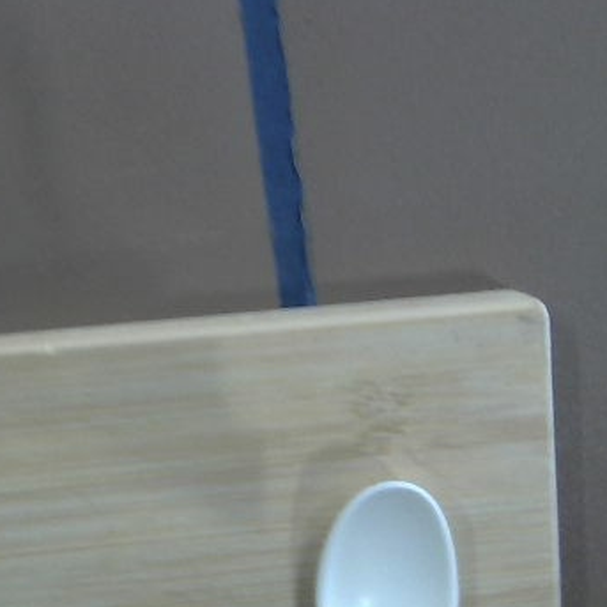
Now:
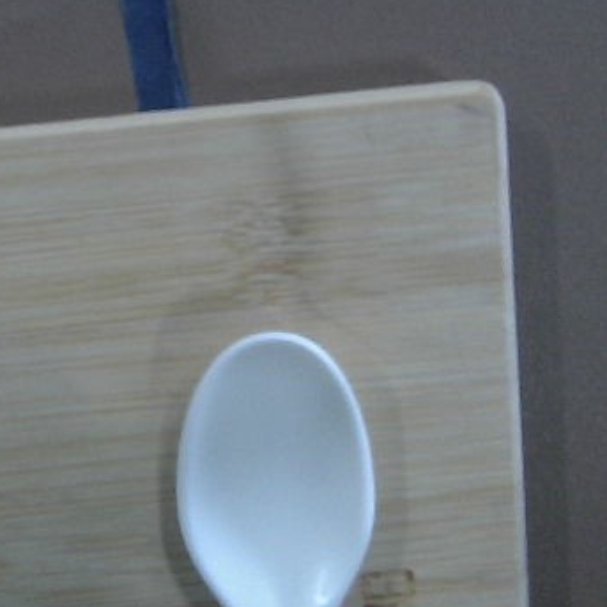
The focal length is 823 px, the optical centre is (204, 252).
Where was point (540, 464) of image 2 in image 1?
[568, 566]
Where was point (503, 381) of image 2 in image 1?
[547, 510]
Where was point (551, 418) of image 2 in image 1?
[575, 531]
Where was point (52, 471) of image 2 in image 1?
[219, 576]
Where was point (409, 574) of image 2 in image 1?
out of view
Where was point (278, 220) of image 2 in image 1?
[390, 395]
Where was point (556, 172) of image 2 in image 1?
[580, 351]
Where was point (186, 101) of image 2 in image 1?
[315, 300]
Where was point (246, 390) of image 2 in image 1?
[369, 519]
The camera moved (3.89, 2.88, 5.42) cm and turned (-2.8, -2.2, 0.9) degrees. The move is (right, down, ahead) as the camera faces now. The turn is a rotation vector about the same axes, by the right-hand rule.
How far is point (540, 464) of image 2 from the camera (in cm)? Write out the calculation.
Same point in image 1: (568, 566)
Lens distortion: small
Without the rotation = (568, 566) rotated by (2.8, 2.2, -0.9) degrees = (604, 520)
Parallax in x = 604 - 540 = 64 px
Pixels from centre = 604 - 204 = 400 px
Depth = (focal length * move right - pixels from centre * move ahead) / parallax = (823 * 3.89 - 400 * 5.42) / 64 = (3201.47 - 2168) / 64 = 1033.47 / 64 = 16.1 cm
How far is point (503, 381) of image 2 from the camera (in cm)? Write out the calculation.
Same point in image 1: (547, 510)
Lens distortion: small
Without the rotation = (547, 510) rotated by (2.8, 2.2, -0.9) degrees = (583, 465)
Parallax in y = 465 - 381 = 84 px
Pixels from centre = 465 - 252 = 213 px
Depth = (focal length * move down - pixels from centre * move ahead) / parallax = (823 * 2.88 - 213 * 5.42) / 84 = (2370.24 - 1154.46) / 84 = 1215.78 / 84 = 14.5 cm
